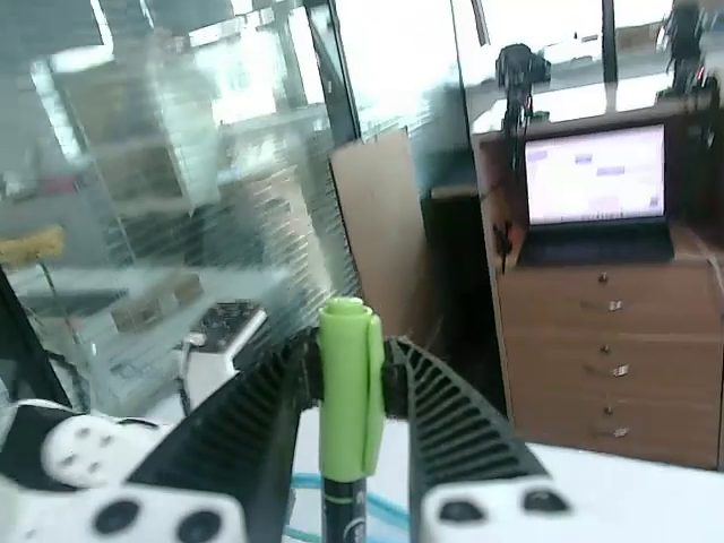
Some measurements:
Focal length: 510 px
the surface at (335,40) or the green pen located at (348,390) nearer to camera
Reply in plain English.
Comparing the surface at (335,40) with the green pen located at (348,390), the nearer to the camera is the green pen located at (348,390).
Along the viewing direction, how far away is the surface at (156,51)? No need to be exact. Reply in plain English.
From where the picture was taken, the surface at (156,51) is about 851 millimetres away.
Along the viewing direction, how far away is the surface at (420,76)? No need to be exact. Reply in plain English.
Seen from the camera, the surface at (420,76) lies at a depth of 1636 millimetres.
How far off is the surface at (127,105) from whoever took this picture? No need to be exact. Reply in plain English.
The depth of the surface at (127,105) is 814 millimetres.
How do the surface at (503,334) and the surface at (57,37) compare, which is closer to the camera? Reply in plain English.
In the depth comparison of the surface at (503,334) and the surface at (57,37), the closer one is the surface at (57,37).
